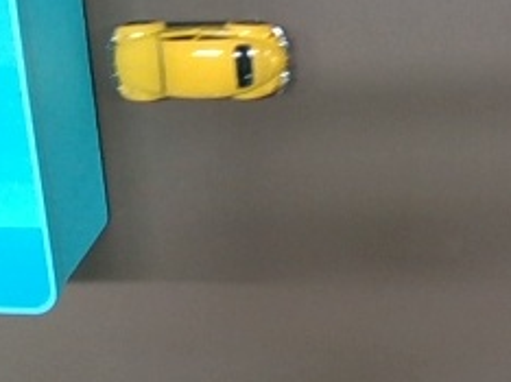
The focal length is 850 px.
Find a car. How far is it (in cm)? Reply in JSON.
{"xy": [197, 62], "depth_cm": 50.0}
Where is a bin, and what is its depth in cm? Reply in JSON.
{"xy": [70, 53], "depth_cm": 49.7}
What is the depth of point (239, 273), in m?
0.569
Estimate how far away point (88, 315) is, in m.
0.586
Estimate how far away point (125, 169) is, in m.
0.553
